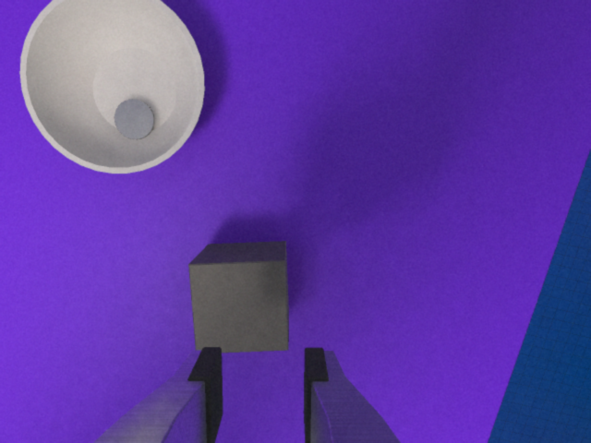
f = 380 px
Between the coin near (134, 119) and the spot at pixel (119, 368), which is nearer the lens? It's the coin near (134, 119).
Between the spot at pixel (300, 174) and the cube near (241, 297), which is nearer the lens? It's the cube near (241, 297).
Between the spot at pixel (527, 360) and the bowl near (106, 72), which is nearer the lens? It's the bowl near (106, 72).
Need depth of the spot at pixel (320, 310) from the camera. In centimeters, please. It's roughly 25.2 centimeters from the lens.
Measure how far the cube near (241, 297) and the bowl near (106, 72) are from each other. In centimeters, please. 15.2 centimeters or so.
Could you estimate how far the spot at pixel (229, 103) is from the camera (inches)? 9.1 inches from the camera.
